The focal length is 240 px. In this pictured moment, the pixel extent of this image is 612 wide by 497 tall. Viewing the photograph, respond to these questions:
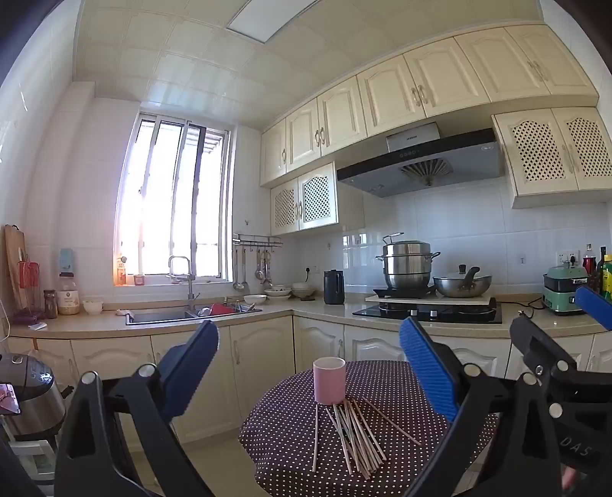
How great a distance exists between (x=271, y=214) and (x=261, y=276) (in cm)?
56.5

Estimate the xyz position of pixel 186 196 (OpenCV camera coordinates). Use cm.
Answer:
(-96.8, -46.7, 165.8)

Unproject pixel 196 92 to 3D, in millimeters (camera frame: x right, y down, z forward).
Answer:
(-848, -1241, 1329)

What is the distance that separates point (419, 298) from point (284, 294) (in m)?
1.13

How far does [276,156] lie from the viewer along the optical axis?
6.107 ft

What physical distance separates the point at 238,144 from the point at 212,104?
46.8 centimetres

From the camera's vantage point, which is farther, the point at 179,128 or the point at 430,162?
the point at 179,128

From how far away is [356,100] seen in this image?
125.3 centimetres

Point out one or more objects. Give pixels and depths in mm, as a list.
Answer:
- round bench (402, 386): 552 mm
- pink cup (330, 380): 514 mm

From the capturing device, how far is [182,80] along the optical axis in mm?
1151

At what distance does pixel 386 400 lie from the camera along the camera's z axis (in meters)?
0.50

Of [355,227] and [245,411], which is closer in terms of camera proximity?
[245,411]

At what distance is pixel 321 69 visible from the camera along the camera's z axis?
4.071 ft

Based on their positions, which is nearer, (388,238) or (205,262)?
(388,238)

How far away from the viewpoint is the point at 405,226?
1509mm

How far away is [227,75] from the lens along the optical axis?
1.22 metres

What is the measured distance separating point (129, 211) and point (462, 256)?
2.26 m

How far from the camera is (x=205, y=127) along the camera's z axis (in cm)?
173.7
